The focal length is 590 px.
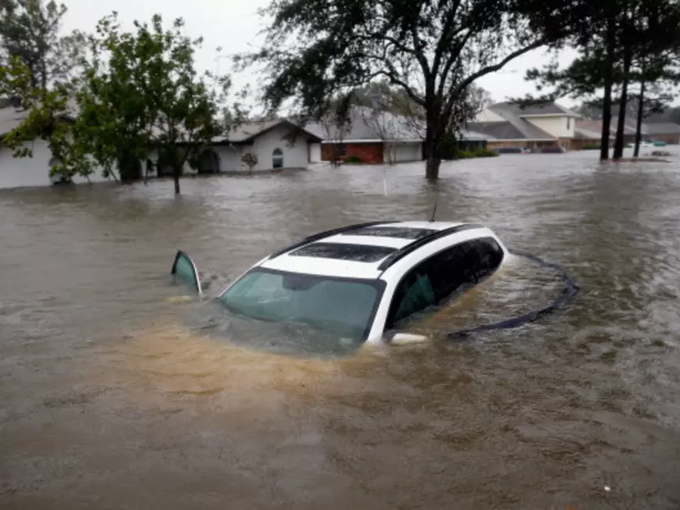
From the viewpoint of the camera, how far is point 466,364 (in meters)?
5.47

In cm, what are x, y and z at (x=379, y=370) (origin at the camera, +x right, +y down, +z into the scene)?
(34, 100, 512)

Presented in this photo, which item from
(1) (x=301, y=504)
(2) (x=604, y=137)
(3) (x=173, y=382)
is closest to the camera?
(1) (x=301, y=504)

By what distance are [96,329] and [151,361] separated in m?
1.49

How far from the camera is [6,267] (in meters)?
10.5

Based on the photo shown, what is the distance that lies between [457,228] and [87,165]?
78.9 feet

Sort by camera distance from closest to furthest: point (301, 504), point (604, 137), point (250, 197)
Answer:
point (301, 504)
point (250, 197)
point (604, 137)

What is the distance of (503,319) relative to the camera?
6.66 meters

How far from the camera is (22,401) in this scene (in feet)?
16.2

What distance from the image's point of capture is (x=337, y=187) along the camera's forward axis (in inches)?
1039

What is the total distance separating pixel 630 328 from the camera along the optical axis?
21.5 feet

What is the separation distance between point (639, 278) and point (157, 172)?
33846 millimetres

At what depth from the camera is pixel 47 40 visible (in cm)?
5102

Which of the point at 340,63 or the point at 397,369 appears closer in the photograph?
the point at 397,369

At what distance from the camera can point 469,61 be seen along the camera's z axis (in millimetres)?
28887

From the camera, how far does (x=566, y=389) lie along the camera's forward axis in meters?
5.02

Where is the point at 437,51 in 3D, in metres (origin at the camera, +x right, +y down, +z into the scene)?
(4.48, -9.37, 27.39)

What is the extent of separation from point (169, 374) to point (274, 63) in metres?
24.7

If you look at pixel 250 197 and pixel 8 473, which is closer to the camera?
pixel 8 473

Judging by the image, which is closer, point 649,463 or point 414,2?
point 649,463

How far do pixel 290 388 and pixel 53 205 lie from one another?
1914cm

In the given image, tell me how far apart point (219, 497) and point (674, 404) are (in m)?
3.60

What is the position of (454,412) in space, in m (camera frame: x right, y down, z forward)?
(0.89, 1.22, 4.63)
